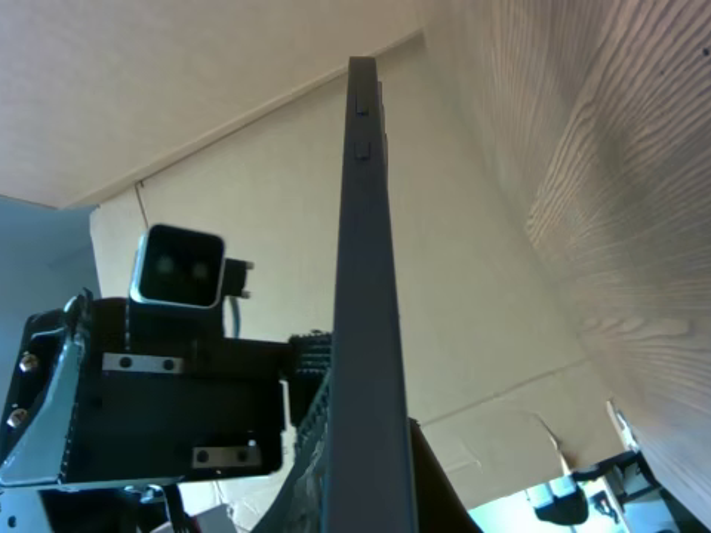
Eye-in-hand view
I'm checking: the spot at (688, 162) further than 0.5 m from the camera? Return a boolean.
false
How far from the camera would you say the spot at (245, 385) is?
0.25 m from the camera.
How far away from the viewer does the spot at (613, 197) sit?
The spot at (613, 197) sits about 0.33 m away.
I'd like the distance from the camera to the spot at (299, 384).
About 0.25 m.
